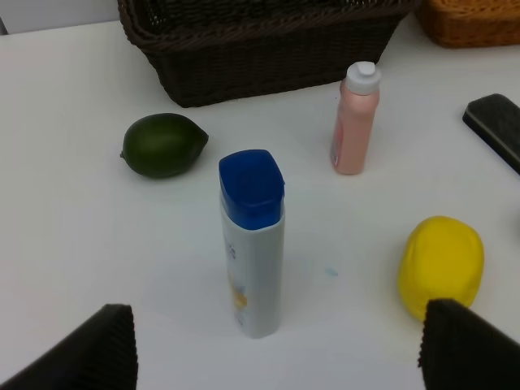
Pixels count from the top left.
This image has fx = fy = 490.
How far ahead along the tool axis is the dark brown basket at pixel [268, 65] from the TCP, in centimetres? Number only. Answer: 42.3
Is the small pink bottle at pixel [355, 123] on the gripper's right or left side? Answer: right
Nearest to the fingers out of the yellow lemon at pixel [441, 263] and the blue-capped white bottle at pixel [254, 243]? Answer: blue-capped white bottle
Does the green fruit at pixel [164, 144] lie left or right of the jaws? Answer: left
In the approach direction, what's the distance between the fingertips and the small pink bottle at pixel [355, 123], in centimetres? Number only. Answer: 31.8
